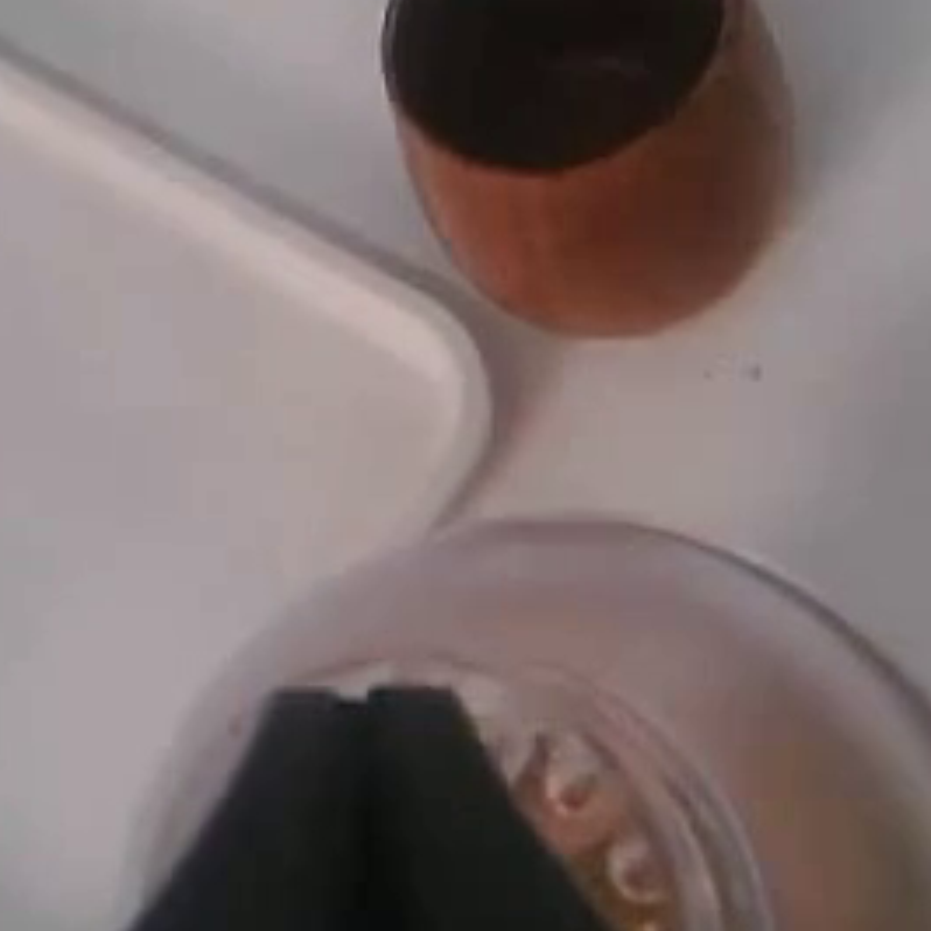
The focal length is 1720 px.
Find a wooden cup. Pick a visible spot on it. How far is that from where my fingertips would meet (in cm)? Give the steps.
Where the fingertips would meet: at (358, 788), depth: about 12.0 cm
Wooden cup: at (586, 71), depth: about 33.9 cm
Ahead = object depth - fingertip depth = 33.9 - 12.0 = 21.9 cm
Right of the fingertips: about 4.8 cm
Down from the fingertips: about -8.3 cm
Total distance = sqrt(ahead^2 + right^2 + down^2) = sqrt(21.9^2 + 4.8^2 + (-8.3)^2) = 23.9 cm
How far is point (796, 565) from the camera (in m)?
0.316
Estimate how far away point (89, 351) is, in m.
0.385
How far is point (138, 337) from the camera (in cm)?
38.2
